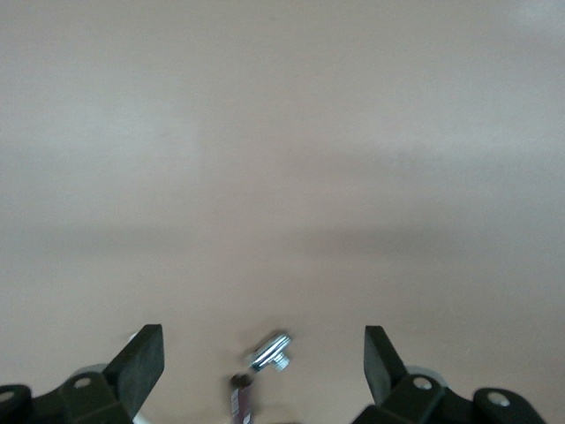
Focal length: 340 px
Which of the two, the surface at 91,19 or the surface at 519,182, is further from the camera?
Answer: surface at 519,182
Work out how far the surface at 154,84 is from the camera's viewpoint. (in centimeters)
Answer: 37
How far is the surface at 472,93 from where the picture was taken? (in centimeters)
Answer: 40
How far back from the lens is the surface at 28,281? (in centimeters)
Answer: 41
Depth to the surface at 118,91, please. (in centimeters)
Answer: 37
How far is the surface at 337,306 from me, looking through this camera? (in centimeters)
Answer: 44
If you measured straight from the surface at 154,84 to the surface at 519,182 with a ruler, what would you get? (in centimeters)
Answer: 45
